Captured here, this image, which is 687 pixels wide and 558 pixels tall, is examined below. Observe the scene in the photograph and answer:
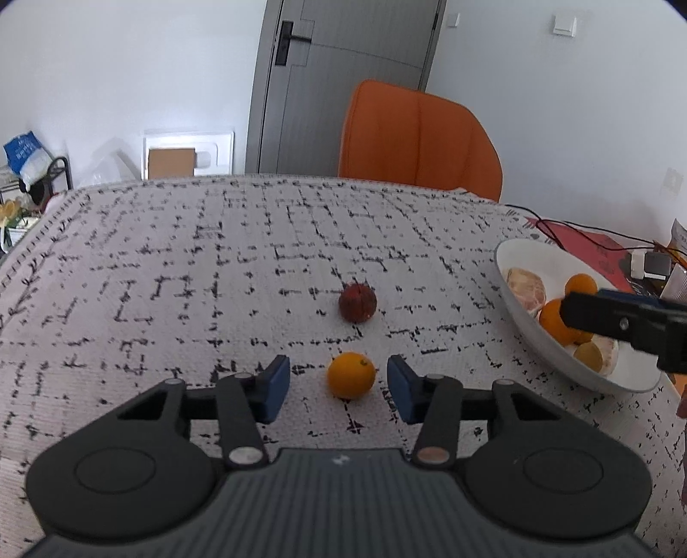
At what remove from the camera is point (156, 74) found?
104.8cm

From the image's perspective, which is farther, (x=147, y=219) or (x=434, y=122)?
(x=434, y=122)

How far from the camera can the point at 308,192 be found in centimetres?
36.6

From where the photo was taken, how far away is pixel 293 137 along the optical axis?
1.458 metres

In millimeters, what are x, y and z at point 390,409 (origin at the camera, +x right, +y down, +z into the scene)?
(26, 66, 161)

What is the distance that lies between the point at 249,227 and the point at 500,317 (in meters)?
0.233

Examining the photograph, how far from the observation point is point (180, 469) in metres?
0.050

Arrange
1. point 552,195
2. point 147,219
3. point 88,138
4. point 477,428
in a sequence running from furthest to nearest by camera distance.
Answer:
point 88,138 → point 552,195 → point 147,219 → point 477,428

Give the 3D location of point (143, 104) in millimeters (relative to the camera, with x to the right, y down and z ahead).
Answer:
(-936, -861, 1119)

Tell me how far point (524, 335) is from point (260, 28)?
1565 millimetres

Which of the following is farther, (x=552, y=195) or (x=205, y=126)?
(x=205, y=126)

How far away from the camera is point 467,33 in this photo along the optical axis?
3.464 feet

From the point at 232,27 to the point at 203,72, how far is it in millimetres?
253

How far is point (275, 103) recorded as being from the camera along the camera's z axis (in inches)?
52.04

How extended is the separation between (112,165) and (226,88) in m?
0.635

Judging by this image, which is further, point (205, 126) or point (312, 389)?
point (205, 126)

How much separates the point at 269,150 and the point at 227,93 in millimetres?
373

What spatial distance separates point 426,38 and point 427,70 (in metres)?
0.190

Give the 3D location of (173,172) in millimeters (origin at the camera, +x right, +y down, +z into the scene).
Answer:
(-811, -553, 1328)

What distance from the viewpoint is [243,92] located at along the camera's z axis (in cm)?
125.2

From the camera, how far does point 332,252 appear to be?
265mm

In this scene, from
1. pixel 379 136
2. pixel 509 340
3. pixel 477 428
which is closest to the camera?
pixel 477 428

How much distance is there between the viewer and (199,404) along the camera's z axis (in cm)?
8.6
